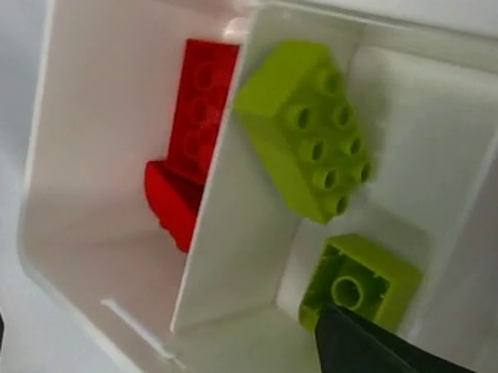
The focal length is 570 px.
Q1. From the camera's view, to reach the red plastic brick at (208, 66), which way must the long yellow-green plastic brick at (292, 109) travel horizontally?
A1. left

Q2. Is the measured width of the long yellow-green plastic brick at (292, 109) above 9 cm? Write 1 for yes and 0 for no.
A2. 0

